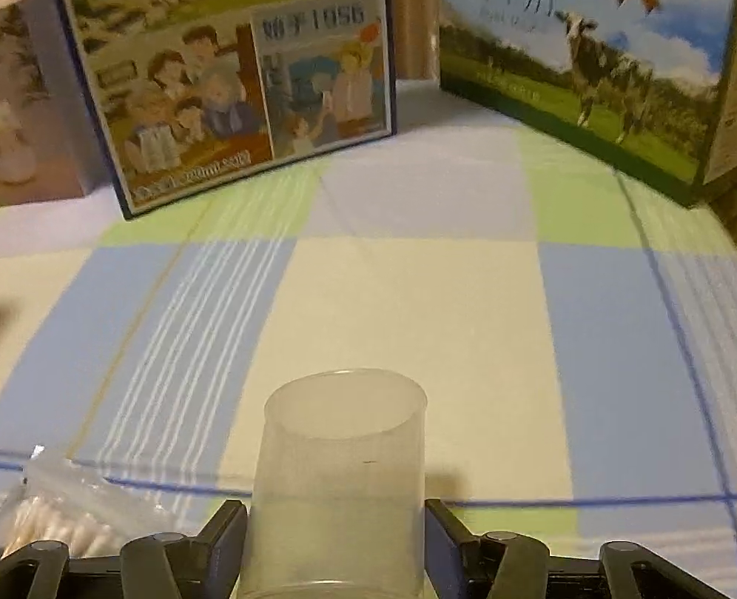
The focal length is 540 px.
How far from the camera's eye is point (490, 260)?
314 mm

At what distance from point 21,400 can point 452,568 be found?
25.5 centimetres

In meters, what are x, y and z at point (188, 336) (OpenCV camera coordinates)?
(-0.094, 0.018, 0.279)

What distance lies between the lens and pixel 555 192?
369mm

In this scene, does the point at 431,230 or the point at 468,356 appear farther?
the point at 431,230

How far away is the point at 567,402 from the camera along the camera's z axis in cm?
23.6

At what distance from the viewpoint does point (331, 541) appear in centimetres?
11.2

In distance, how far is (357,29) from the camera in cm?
37.1

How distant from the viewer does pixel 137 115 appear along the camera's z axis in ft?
1.092

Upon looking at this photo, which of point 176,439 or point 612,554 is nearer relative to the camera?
point 612,554

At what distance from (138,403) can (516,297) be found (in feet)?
0.661

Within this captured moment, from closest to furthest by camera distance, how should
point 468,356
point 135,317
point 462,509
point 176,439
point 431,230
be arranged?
point 462,509 → point 176,439 → point 468,356 → point 135,317 → point 431,230

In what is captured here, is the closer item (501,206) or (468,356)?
(468,356)

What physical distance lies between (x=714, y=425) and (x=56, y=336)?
13.97 inches

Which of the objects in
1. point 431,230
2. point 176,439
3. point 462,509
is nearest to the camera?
point 462,509

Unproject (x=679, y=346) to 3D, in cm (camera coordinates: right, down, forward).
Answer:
(16.4, 1.9, 25.9)

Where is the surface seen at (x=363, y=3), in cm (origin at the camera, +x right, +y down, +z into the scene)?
(0.0, -21.5, 35.9)

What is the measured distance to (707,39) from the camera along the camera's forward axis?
280mm

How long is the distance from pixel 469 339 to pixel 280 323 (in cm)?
9.6

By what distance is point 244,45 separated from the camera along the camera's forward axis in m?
0.340

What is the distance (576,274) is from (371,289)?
4.66 inches

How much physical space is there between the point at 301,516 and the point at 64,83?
385 mm

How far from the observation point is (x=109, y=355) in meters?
0.272
